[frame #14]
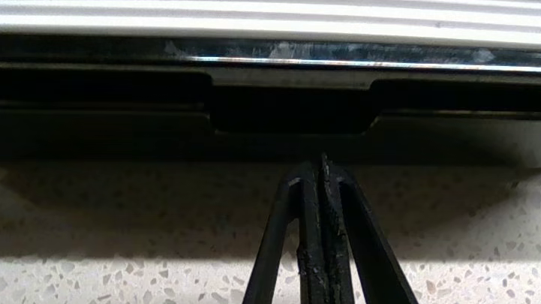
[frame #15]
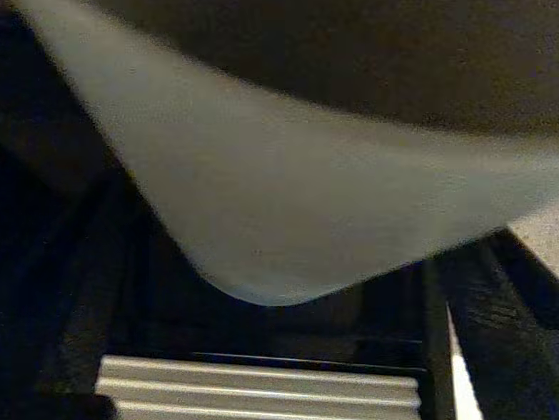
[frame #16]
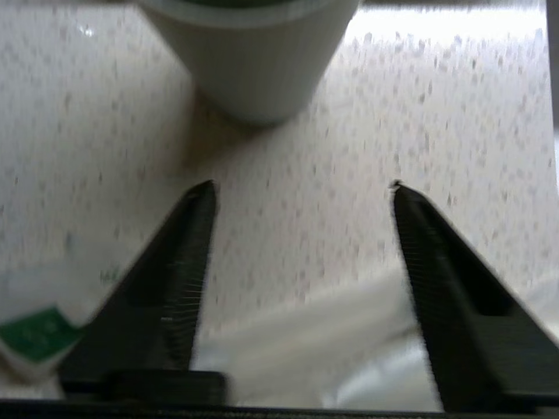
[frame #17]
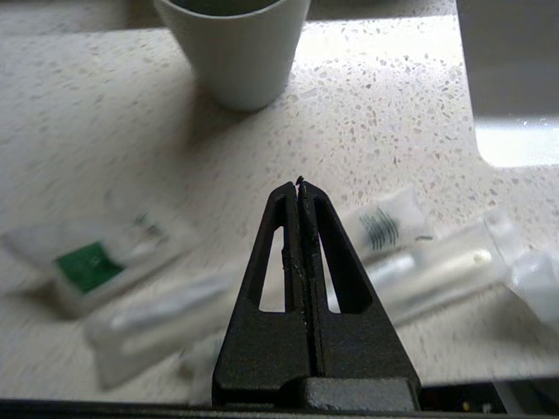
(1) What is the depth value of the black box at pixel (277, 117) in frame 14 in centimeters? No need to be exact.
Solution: approximately 14 centimeters
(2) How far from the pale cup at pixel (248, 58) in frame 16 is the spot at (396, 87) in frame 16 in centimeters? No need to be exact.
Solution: approximately 11 centimeters
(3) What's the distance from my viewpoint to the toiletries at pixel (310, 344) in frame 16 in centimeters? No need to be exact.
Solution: approximately 18 centimeters
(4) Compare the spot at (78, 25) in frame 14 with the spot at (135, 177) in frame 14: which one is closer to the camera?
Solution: the spot at (78, 25) in frame 14
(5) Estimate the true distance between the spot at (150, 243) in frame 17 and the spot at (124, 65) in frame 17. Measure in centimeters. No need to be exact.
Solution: approximately 12 centimeters
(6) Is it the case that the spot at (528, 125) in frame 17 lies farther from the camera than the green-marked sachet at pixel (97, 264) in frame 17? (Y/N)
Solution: Y
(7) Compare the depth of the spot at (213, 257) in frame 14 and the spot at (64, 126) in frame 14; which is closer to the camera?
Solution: the spot at (64, 126) in frame 14
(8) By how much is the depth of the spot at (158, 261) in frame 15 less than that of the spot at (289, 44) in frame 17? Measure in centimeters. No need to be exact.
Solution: 5 centimeters
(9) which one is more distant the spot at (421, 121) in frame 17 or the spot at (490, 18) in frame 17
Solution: the spot at (490, 18) in frame 17
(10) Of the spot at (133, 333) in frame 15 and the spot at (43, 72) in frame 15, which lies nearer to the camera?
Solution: the spot at (133, 333) in frame 15
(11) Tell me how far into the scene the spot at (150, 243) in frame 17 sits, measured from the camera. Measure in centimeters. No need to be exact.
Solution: approximately 21 centimeters
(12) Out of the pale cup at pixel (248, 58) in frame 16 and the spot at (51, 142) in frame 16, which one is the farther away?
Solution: the spot at (51, 142) in frame 16
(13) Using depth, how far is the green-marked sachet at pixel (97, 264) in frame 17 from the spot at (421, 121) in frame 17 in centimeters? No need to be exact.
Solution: approximately 22 centimeters
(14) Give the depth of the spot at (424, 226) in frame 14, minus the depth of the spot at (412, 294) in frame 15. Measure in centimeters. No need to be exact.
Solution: 3 centimeters
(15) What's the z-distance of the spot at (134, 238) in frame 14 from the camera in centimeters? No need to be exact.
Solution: approximately 17 centimeters
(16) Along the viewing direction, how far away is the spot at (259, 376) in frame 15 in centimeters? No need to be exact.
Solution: approximately 13 centimeters
